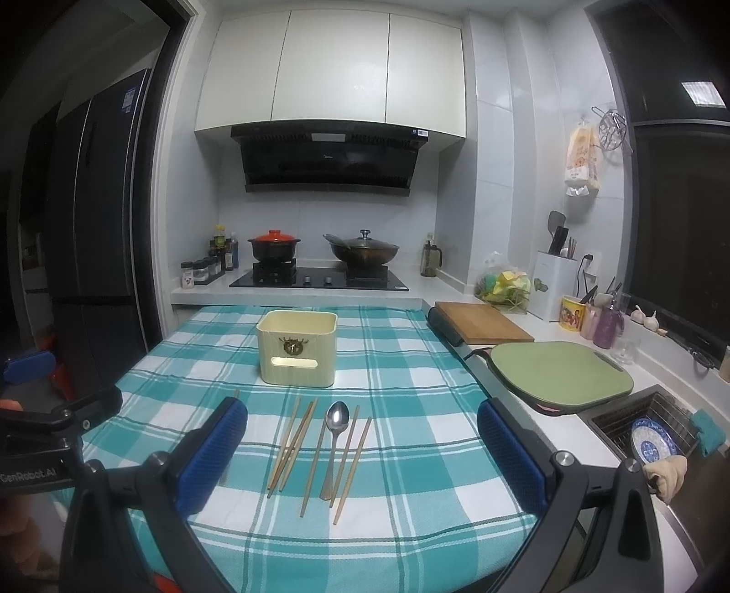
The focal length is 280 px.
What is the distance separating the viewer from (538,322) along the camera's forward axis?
862 mm

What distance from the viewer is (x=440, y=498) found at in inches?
12.36

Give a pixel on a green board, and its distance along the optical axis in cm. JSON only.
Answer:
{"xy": [561, 372], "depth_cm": 50.2}

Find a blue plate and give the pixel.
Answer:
[653,439]

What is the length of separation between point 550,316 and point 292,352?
89.6cm

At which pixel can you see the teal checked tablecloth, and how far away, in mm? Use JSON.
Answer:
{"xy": [410, 387], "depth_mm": 587}

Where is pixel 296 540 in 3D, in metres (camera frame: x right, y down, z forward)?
(-0.075, 0.264, 0.244)

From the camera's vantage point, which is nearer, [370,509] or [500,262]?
[370,509]

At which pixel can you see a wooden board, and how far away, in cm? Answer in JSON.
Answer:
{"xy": [483, 321], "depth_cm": 77.5}

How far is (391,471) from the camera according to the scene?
0.37 metres

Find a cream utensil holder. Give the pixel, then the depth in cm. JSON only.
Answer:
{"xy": [297, 349], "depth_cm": 53.8}

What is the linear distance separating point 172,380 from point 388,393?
1.605ft

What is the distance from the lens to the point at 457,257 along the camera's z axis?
123.8cm

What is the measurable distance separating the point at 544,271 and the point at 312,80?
1.25 m

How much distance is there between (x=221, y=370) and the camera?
0.59 metres

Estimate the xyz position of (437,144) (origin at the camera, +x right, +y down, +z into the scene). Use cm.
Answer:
(40.3, -88.9, 122.5)

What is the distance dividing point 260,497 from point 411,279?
4.002 feet

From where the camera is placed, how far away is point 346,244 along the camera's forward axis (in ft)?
3.65

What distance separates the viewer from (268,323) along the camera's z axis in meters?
0.61

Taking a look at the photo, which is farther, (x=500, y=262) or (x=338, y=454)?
(x=500, y=262)

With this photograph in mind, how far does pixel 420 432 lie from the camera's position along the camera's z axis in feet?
1.48
